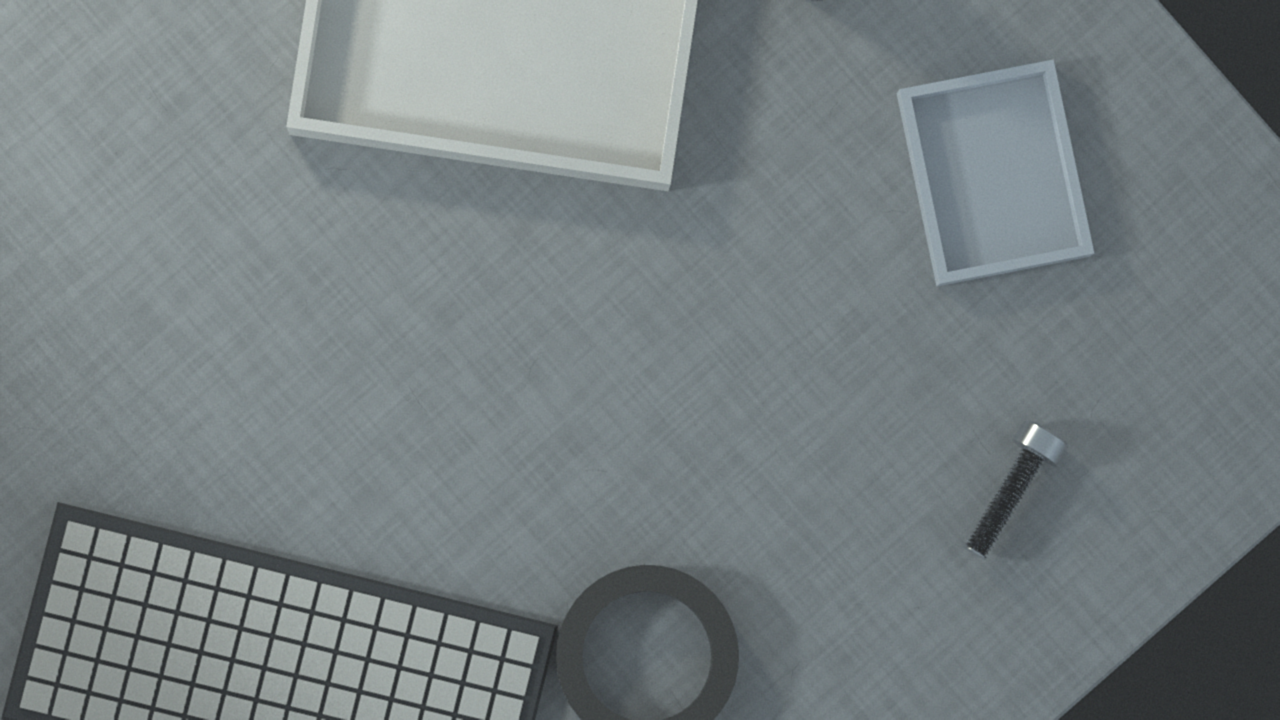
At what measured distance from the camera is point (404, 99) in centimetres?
223.8

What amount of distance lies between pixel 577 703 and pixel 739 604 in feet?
0.375

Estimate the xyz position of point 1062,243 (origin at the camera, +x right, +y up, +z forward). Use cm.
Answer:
(25.1, 6.9, 224.3)

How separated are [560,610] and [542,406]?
4.75 inches

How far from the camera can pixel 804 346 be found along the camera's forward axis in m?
2.236

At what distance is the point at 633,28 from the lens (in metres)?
2.246

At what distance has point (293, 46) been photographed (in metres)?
2.242

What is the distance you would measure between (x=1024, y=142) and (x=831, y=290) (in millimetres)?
145

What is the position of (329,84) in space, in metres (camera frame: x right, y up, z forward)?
(-0.184, 0.163, 2.237)

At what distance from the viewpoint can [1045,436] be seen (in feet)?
7.234

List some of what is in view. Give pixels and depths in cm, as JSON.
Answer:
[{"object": "tray", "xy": [995, 173], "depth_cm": 224.5}]

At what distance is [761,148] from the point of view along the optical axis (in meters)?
2.245

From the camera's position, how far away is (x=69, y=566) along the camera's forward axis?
7.197ft

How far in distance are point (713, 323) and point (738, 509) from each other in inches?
4.37

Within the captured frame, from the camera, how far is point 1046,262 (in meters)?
2.228
